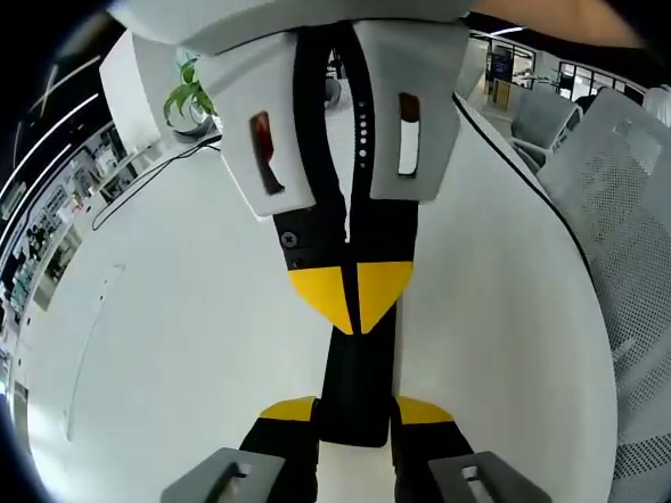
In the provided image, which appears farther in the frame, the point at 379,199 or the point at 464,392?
the point at 464,392

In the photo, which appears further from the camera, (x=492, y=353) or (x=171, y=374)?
(x=171, y=374)

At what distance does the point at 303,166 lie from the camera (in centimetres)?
6.8

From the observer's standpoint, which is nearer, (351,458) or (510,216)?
(351,458)

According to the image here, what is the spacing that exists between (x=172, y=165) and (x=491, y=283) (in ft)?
2.41

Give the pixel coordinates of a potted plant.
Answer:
[189,95]

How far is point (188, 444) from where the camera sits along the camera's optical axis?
104 millimetres

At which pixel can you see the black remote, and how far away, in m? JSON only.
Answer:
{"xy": [357, 379], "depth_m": 0.116}

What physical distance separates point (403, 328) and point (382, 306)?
0.06 m

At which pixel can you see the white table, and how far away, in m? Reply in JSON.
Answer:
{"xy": [186, 328], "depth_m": 0.170}

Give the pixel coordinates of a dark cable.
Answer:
[152, 174]

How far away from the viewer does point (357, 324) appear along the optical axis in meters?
0.10

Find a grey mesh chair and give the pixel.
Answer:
[630, 282]

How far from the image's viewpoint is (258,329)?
6.36 inches

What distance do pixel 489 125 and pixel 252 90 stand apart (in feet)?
1.78

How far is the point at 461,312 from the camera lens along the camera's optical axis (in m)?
0.14

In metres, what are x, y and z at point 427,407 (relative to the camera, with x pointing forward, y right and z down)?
(0.078, 0.037, 0.064)

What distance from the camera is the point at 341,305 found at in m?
0.09

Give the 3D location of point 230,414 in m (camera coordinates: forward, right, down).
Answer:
(0.120, -0.072, 0.104)

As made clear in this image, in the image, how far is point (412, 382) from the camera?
12.0cm

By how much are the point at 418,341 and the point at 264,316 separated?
0.11 metres

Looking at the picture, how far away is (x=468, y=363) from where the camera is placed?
4.73 inches
